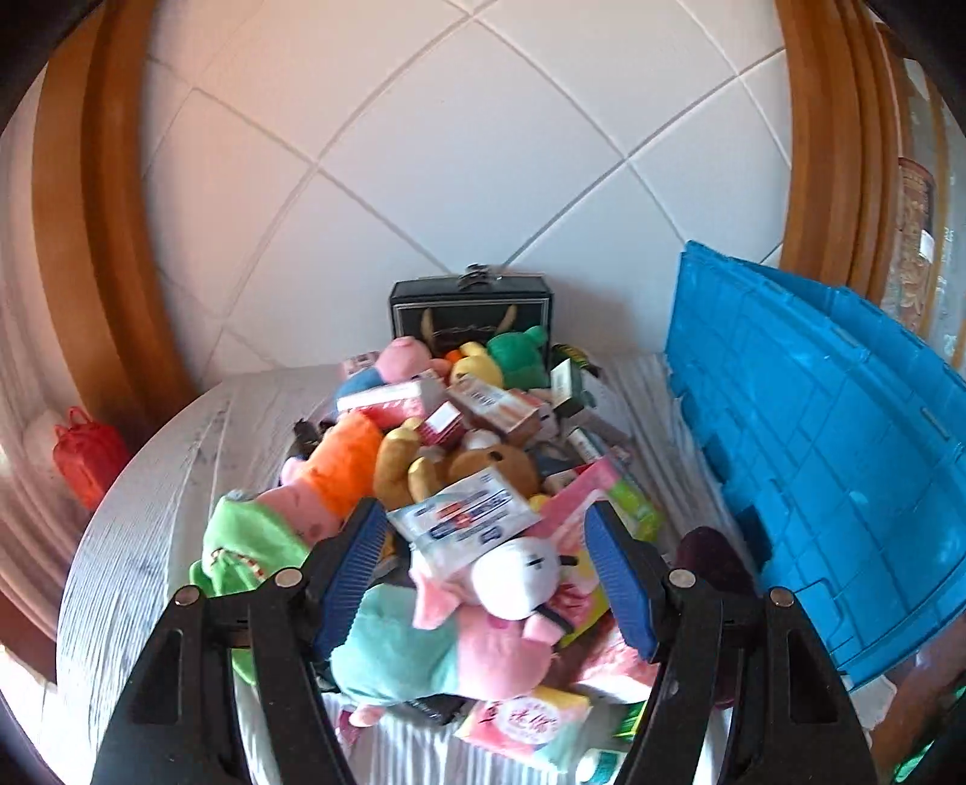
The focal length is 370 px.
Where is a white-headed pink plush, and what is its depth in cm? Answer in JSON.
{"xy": [520, 580], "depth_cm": 22.4}
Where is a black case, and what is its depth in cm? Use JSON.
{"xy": [471, 308], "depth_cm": 59.3}
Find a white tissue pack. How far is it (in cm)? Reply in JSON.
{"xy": [465, 517], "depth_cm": 28.8}
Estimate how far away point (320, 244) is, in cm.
61.7
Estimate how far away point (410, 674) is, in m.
0.213
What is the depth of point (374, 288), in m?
0.681
